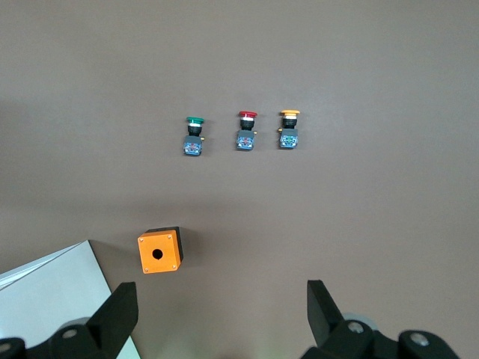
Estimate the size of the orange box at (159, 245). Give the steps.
True span ~ 9.0 cm
Edge pixels: (157, 229), (164, 272)
Span in the image = sqrt((164 - 157)**2 + (272 - 229)**2) = 44 px
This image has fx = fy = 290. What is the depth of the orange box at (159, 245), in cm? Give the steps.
Distance = focal length * true span / span in the image = 290 * 9.0 / 44 = 59.3 cm
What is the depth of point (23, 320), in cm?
41.3
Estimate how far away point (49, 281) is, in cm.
48.7
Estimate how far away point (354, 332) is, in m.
0.101
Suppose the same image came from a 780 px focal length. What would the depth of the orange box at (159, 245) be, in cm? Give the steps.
Distance = focal length * true span / span in the image = 780 * 9.0 / 44 = 159.5 cm
